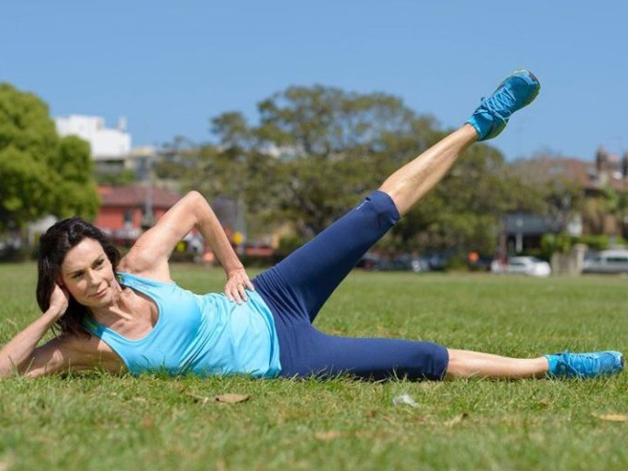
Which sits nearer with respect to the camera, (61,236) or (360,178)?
(61,236)

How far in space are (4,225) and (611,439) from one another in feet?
186

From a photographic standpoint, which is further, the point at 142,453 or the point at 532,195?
the point at 532,195

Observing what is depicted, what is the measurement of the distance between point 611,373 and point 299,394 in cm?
185

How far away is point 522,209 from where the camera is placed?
68538mm

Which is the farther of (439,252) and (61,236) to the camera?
(439,252)

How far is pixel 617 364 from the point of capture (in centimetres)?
550

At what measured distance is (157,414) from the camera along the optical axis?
12.9ft

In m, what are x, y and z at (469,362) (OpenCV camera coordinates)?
(0.80, 0.65, 5.31)

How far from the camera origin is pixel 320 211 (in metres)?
56.0

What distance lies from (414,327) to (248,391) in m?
5.04

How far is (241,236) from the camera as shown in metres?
49.8

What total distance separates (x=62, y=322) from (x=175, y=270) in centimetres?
3953

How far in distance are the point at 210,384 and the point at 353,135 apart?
5180 centimetres

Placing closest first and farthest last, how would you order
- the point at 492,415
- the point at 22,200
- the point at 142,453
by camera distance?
the point at 142,453, the point at 492,415, the point at 22,200

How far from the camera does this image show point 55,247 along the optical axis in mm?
4743

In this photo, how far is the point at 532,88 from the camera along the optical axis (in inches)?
244

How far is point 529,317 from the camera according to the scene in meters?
11.7

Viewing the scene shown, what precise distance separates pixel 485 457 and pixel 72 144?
55.3 metres

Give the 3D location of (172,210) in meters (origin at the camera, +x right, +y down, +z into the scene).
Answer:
(-0.77, -0.13, 5.54)

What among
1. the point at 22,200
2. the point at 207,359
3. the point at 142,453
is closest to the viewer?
the point at 142,453

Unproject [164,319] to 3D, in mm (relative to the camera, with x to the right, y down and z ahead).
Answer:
(-724, 405, 4979)

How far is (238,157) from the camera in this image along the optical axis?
2202 inches
